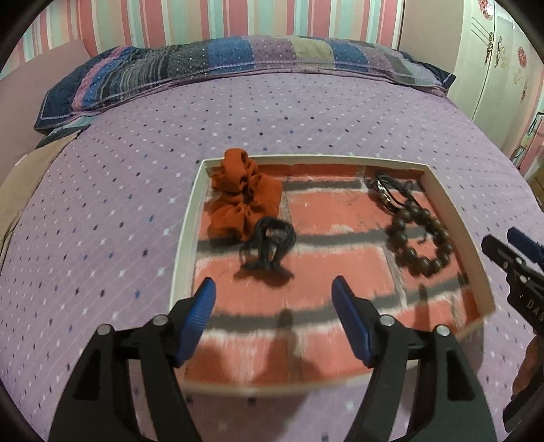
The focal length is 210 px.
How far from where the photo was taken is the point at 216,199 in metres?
0.225

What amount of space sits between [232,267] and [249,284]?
24 mm

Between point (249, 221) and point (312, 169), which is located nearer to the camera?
point (249, 221)

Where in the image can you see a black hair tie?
(269,247)

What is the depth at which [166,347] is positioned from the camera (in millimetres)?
61

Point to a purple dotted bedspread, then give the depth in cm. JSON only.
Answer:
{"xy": [119, 190], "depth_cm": 26.3}

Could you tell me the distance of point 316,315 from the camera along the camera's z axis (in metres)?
0.165

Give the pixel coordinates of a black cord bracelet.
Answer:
[391, 190]

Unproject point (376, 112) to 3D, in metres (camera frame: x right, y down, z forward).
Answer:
(0.260, -0.276, 0.424)

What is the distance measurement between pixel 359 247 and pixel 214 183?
0.162m

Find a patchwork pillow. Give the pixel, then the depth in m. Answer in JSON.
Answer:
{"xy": [238, 65], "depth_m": 0.584}

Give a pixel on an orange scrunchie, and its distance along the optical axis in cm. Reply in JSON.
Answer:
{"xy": [240, 199], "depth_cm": 20.1}

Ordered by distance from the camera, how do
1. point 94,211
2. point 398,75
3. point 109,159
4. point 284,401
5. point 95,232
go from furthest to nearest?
point 398,75
point 109,159
point 94,211
point 95,232
point 284,401

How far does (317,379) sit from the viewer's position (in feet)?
0.429

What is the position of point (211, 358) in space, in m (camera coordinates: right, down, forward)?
(-0.050, 0.112, 0.141)

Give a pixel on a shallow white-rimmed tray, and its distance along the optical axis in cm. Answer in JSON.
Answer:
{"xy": [185, 235], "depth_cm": 17.9}

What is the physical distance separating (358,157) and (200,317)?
0.252 m

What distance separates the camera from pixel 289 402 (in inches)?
4.72

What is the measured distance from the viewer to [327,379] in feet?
0.428

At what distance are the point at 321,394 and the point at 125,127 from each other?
0.631 m

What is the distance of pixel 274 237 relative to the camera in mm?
184

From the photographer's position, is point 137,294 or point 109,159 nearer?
point 137,294

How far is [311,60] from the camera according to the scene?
0.608 metres
